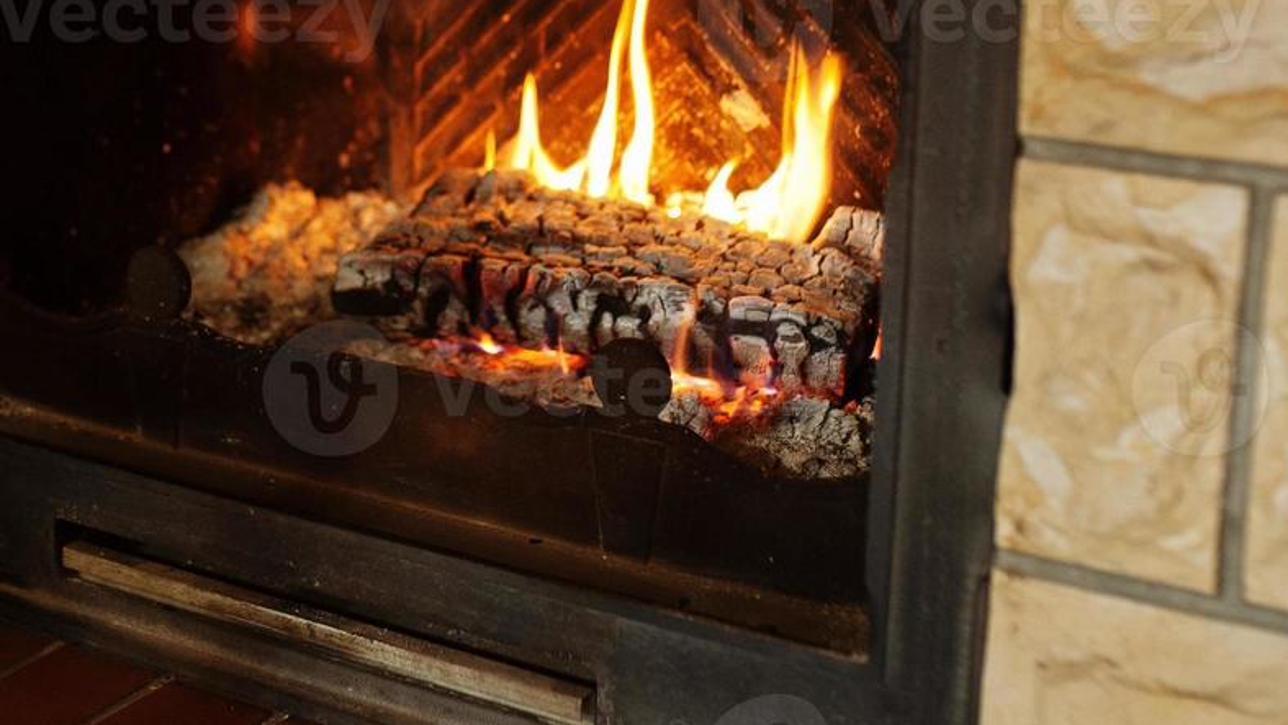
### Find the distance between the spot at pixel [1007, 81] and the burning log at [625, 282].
They're about 0.32 m apart.

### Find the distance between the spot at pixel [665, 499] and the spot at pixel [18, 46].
They're about 0.43 m apart.

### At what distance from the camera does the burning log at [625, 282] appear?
1.42 m, roughly.

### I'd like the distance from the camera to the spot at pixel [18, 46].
1.49 m.

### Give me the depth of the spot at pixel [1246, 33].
I'd say 1.09 m.

